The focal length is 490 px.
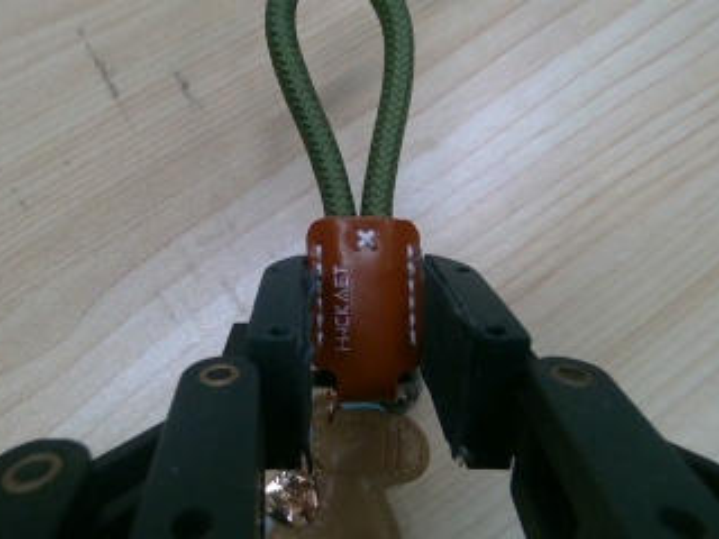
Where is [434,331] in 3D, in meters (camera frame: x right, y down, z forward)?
(0.014, 0.012, 0.093)

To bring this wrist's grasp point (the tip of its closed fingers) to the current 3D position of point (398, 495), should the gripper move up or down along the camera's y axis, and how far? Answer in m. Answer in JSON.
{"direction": "down", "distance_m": 0.056}

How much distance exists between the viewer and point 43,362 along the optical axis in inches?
5.49

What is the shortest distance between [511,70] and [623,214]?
57mm

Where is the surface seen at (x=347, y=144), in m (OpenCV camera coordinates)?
(-0.004, -0.040, 0.156)

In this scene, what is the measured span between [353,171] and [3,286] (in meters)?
0.116

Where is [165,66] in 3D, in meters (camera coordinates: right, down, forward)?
(-0.065, -0.068, 0.157)

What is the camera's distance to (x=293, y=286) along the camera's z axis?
8.8 centimetres

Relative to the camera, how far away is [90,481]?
0.189 feet

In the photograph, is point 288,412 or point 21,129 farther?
point 21,129

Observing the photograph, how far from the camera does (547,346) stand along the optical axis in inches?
5.80

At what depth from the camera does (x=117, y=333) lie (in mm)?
142

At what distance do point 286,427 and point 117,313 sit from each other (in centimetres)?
9.2

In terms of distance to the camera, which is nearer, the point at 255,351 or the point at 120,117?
the point at 255,351

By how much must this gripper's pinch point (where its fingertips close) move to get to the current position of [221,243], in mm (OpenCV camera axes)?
(-43, -16, 35)

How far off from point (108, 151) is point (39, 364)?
70 millimetres

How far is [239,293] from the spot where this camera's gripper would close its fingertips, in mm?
49

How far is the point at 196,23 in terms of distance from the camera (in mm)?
159

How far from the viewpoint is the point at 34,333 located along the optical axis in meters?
0.141

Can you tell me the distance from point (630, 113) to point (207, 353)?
152 mm

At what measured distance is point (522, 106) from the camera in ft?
0.526

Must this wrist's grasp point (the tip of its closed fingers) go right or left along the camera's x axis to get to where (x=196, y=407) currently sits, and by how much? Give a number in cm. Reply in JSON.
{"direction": "left", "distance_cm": 2.1}

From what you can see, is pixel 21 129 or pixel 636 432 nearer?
pixel 636 432

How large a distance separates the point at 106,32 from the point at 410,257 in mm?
137

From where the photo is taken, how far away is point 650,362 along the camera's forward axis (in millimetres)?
148
